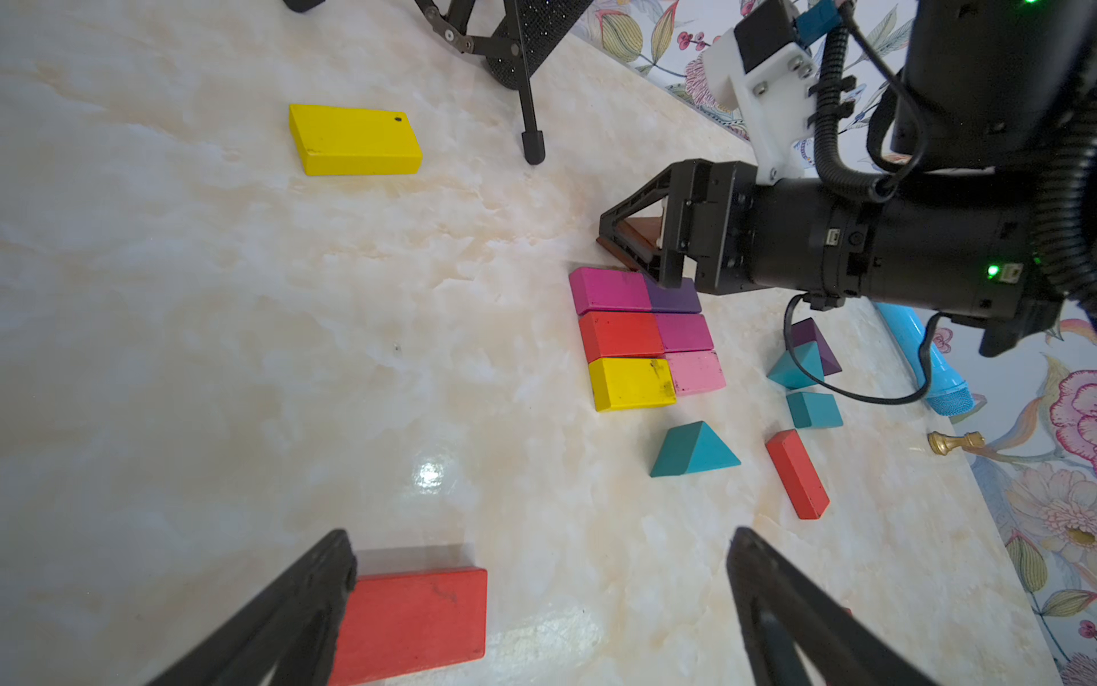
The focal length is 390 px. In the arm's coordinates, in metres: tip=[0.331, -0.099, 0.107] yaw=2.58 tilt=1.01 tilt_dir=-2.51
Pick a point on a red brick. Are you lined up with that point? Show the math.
Red brick: at (415, 618)
Spot straight below the gripper: (431, 542)
Offset right in the picture ≈ -0.007 m
Offset up in the picture ≈ -0.023 m
Picture right, in the arm's axes = (cos(yaw), sin(yaw)) = (cos(2.58), sin(2.58)) = (-0.846, 0.533)
Picture up, in the arm's axes = (-sin(yaw), cos(yaw)) = (-0.533, -0.846)
Move = offset right · picture right + offset up · picture up = -0.007 · (-0.846, 0.533) + (-0.023) · (-0.533, -0.846) = (0.018, 0.016) m
Target = tip + move = (0.331, -0.099) + (0.018, 0.016) = (0.349, -0.083) m
Distance to move = √(0.018² + 0.016²) = 0.024 m
Lined up (within 0.02 m)? 0.024 ≥ 0.02, so no
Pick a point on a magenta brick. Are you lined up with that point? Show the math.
Magenta brick: at (609, 290)
Spot straight below the gripper: (431, 542)
Offset right in the picture ≈ 0.101 m
Offset up in the picture ≈ 0.145 m
Picture right, in the arm's axes = (cos(yaw), sin(yaw)) = (cos(2.58), sin(2.58)) = (-0.846, 0.533)
Picture up, in the arm's axes = (-sin(yaw), cos(yaw)) = (-0.533, -0.846)
Move = offset right · picture right + offset up · picture up = 0.101 · (-0.846, 0.533) + 0.145 · (-0.533, -0.846) = (-0.163, -0.069) m
Target = tip + move = (0.331, -0.099) + (-0.163, -0.069) = (0.168, -0.168) m
Distance to move = √((-0.163)² + (-0.069)²) = 0.177 m
Lined up (within 0.02 m)? 0.177 ≥ 0.02, so no
